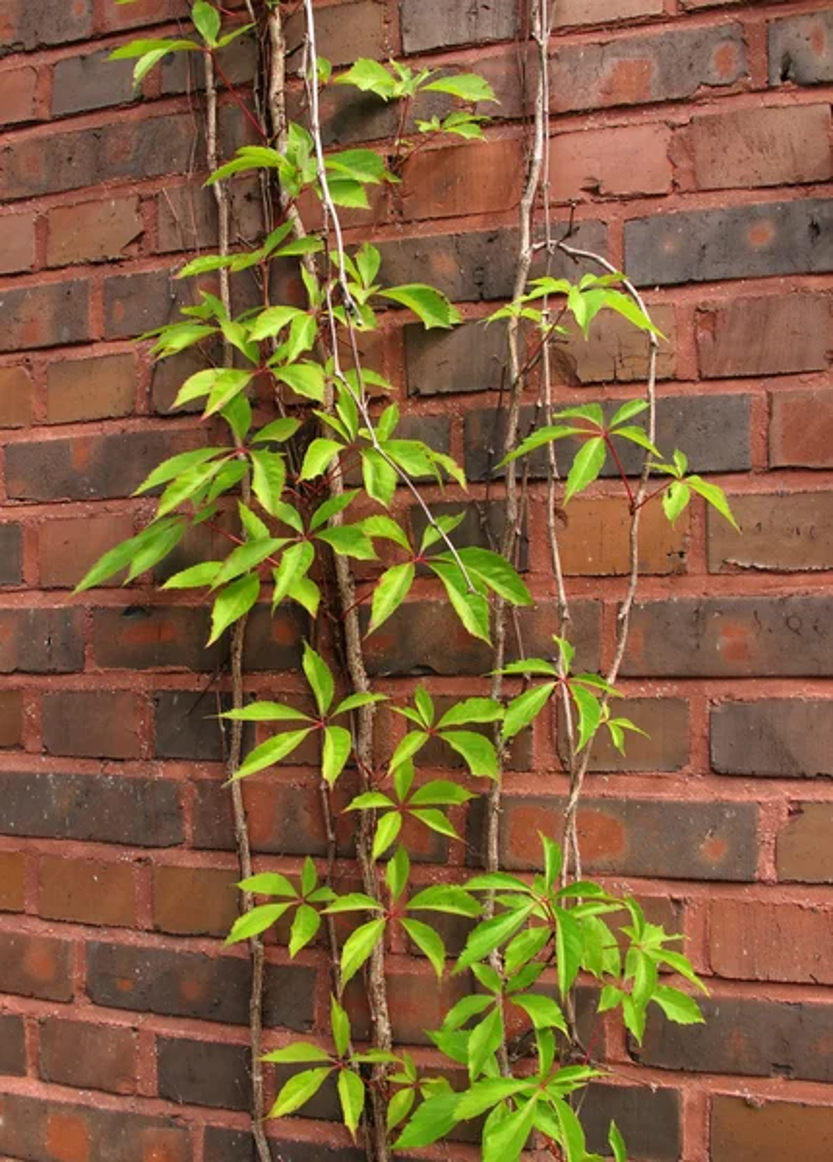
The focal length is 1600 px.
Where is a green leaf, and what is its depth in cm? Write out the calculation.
Pixel: (272, 752)
Edge pixels: (235, 775), (308, 731)
Span in the image = √((308 - 235)² + (775 - 731)²) = 85 px
True span ≈ 6.9 cm
Distance from the camera = focal length · true span / span in the image = 1600 · 6.9 / 85 = 129.9 cm
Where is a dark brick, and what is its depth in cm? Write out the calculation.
Pixel: (675, 428)
Edge pixels: (465, 446), (748, 430)
Span in the image = √((748 - 465)² + (446 - 430)²) = 283 px
True span ≈ 23.0 cm
Distance from the camera = focal length · true span / span in the image = 1600 · 23.0 / 283 = 130.0 cm
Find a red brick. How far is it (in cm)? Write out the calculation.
Pixel: (611, 163)
Edge pixels: (551, 171), (667, 155)
Span in the image = √((667 - 551)² + (171 - 155)²) = 117 px
True span ≈ 9.7 cm
Distance from the camera = focal length · true span / span in the image = 1600 · 9.7 / 117 = 132.6 cm
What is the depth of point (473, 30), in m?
1.347
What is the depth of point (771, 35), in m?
1.293
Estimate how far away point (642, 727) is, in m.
1.304
